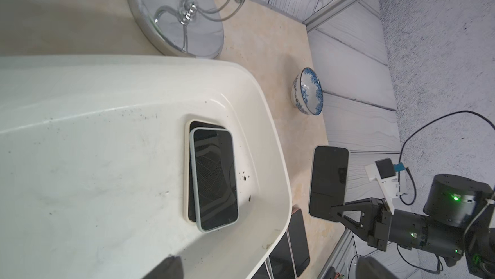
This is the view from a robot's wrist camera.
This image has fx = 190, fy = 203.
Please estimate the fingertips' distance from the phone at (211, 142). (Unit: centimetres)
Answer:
The gap is 23.4 cm.
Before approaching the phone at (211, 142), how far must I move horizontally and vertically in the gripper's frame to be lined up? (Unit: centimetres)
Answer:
It's 8.2 cm left and 3.5 cm down.
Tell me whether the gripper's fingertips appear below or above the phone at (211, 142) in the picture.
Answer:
In the picture, the gripper's fingertips are below the phone at (211, 142).
